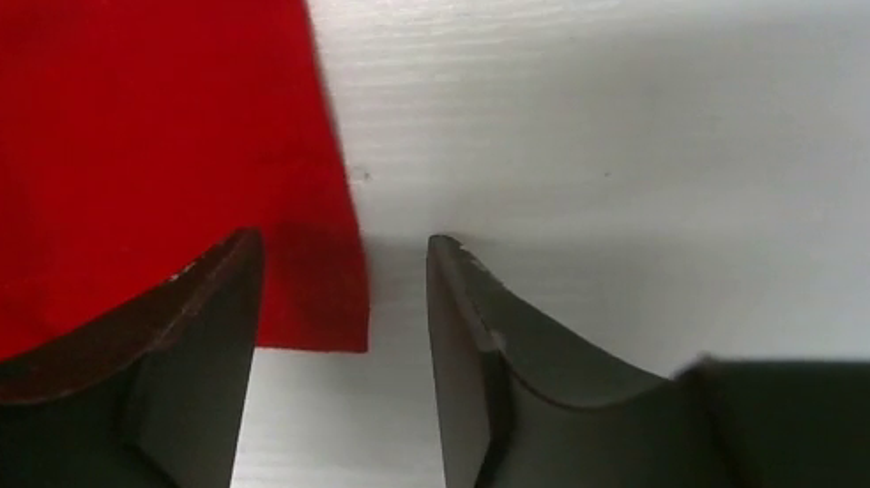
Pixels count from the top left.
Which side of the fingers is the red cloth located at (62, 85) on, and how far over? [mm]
left: 62 millimetres
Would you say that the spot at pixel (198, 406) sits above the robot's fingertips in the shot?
no
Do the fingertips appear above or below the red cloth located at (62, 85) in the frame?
below
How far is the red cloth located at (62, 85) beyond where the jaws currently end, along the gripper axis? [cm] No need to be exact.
3 centimetres
